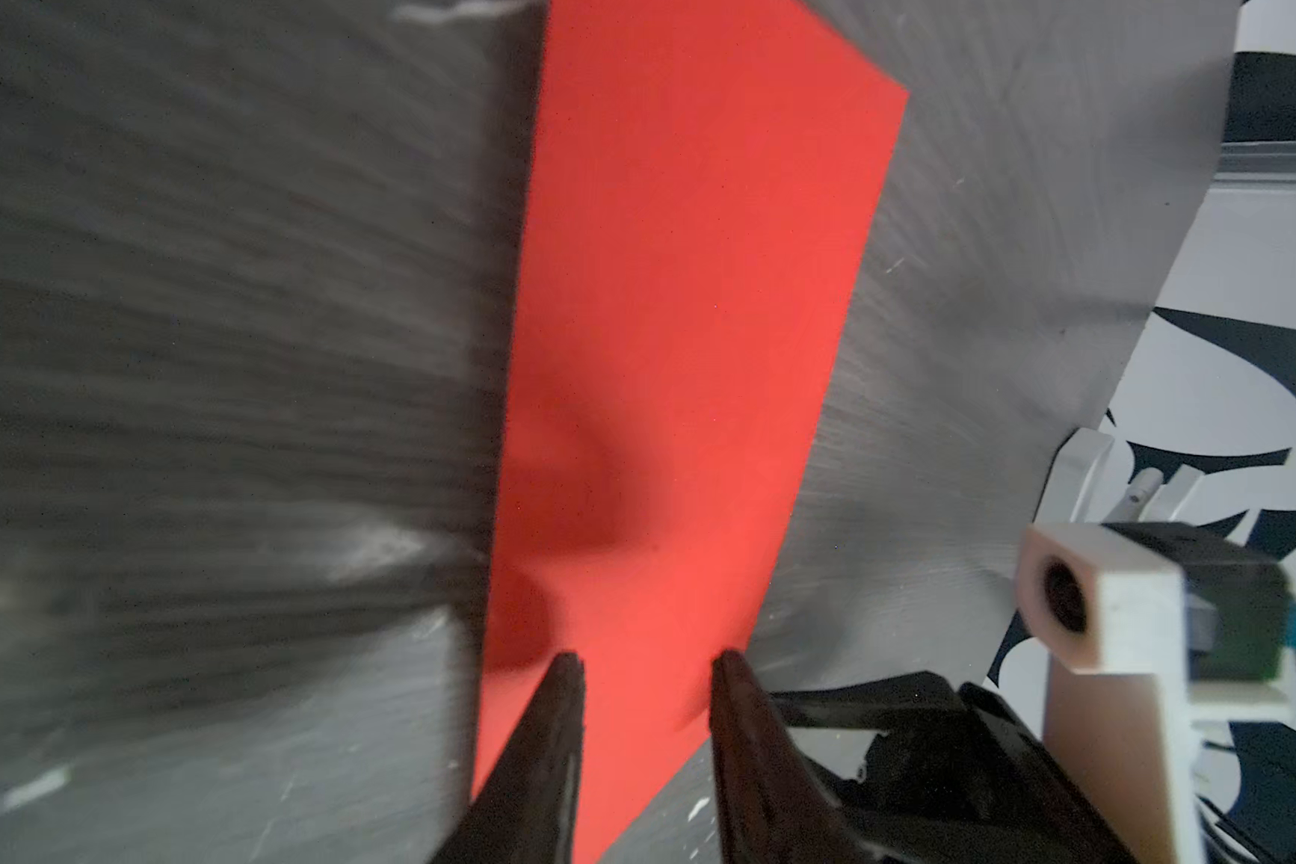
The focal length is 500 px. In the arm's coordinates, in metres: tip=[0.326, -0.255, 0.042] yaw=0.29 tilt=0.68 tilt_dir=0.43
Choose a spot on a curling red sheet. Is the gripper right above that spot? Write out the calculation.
Curling red sheet: at (717, 121)
Spot straight below the gripper: (567, 608)
Gap right in the image ~ 0.036 m
Gap up in the image ~ 0.093 m
Image right, in the arm's axes = (cos(yaw), sin(yaw)) = (cos(0.29), sin(0.29)) = (0.958, 0.286)
Image up, in the arm's axes = (-sin(yaw), cos(yaw)) = (-0.286, 0.958)
Move = gap right * image right + gap up * image up = 0.036 * (0.958, 0.286) + 0.093 * (-0.286, 0.958) = (0.008, 0.099) m
Goal = tip + move = (0.326, -0.255) + (0.008, 0.099) = (0.334, -0.156) m
Distance to move = sqrt(0.008**2 + 0.099**2) = 0.099 m
Lined up (within 0.02 m)? 0.099 >= 0.02, so no
